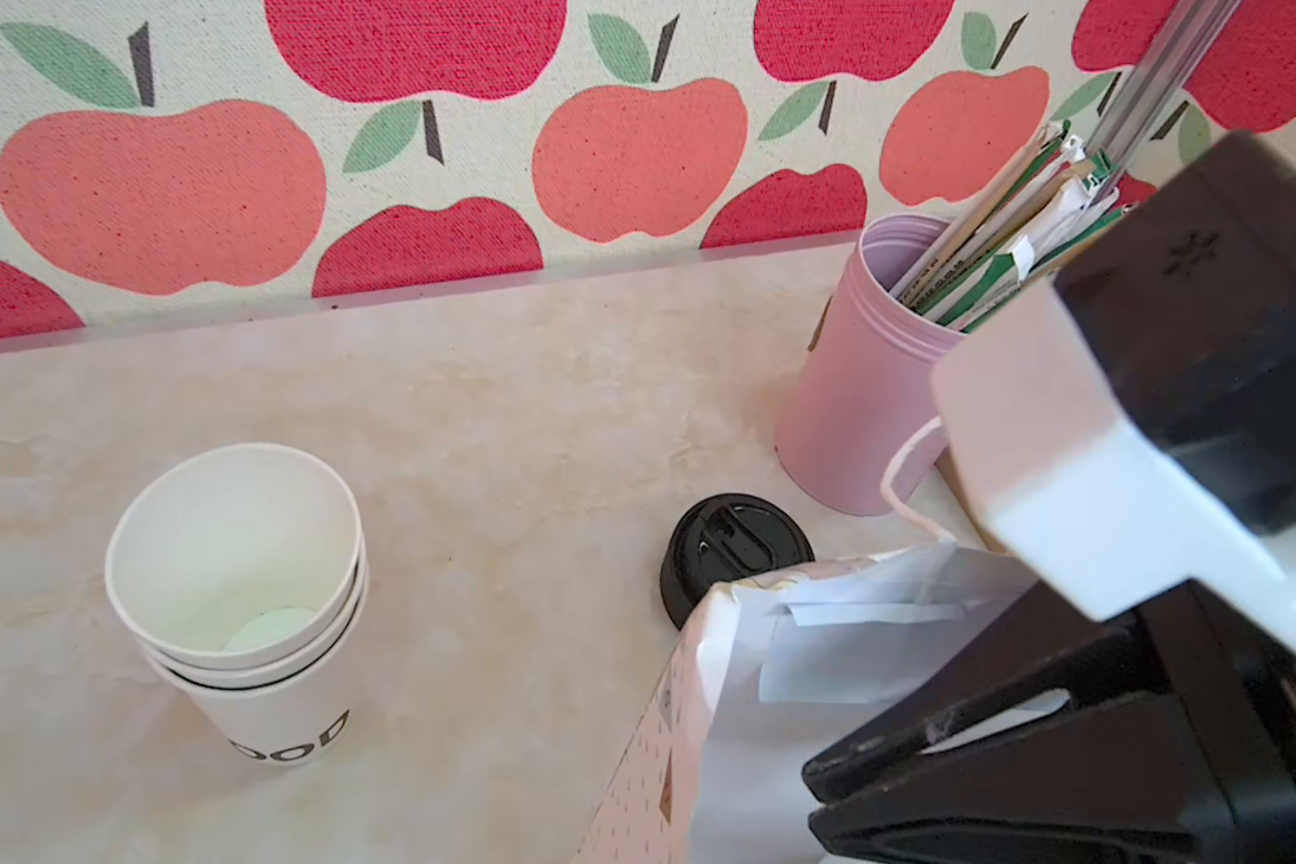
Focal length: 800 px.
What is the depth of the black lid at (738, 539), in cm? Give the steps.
Physical size ≈ 8.5 cm
Endpoints: (659, 581), (786, 514)
Size in the image = √((786 − 659)² + (581 − 514)²) = 144 px
Depth = focal length × physical size / size in the image = 800 × 8.5 / 144 = 47.2 cm
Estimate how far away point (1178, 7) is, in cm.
74.5
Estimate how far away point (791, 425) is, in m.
0.553
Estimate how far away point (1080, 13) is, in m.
0.711
